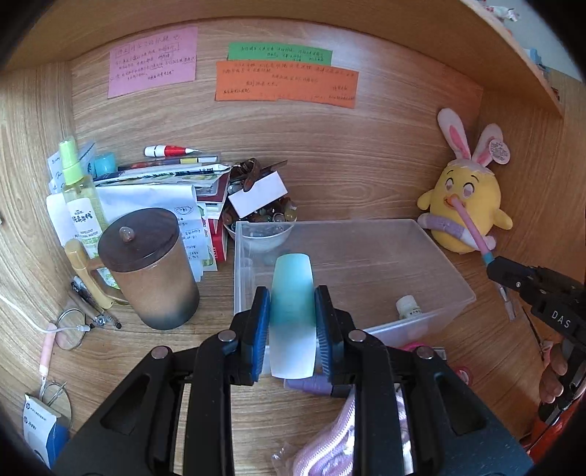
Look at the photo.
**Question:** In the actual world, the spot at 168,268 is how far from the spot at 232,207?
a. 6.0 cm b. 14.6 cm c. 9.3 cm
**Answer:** b

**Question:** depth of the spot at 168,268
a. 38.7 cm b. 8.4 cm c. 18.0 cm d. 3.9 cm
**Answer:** c

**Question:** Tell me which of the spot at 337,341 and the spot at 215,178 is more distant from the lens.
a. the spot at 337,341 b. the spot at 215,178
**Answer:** b

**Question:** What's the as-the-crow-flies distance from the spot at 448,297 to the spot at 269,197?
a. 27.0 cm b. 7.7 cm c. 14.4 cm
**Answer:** a

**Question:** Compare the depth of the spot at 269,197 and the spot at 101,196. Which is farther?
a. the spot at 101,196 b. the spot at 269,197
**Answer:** b

